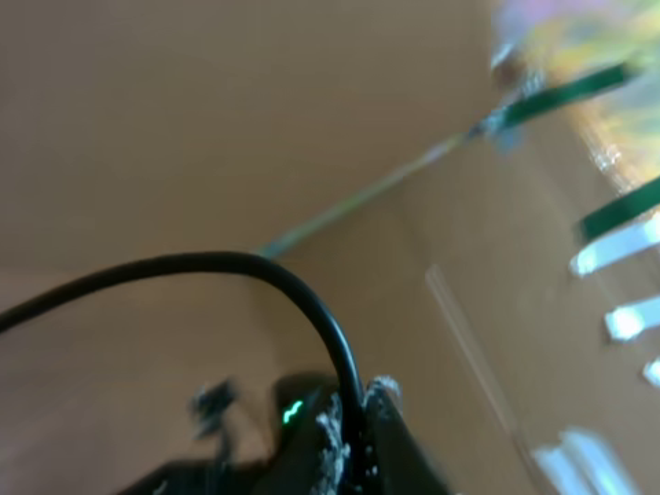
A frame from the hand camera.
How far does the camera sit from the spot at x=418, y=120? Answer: About 0.798 m from the camera.
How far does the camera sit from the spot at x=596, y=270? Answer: About 0.867 m from the camera.
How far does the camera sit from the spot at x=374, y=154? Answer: About 0.856 m from the camera.
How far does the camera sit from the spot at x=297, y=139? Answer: About 0.684 m from the camera.
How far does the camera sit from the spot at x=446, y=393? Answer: About 0.969 m from the camera.
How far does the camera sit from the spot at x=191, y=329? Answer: About 0.920 m from the camera.
